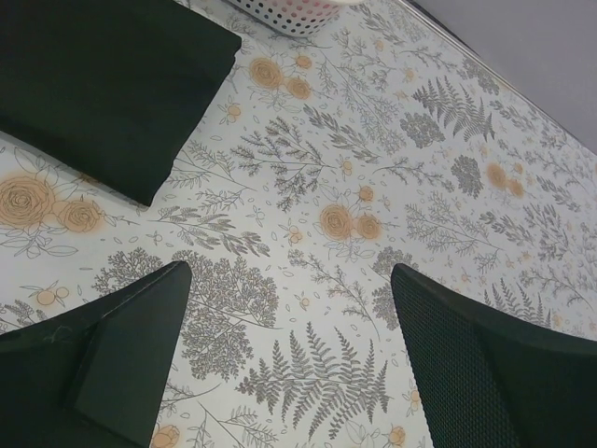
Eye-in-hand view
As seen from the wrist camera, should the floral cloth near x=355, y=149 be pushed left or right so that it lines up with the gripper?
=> Left
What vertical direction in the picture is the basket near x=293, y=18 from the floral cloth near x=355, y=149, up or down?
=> Up
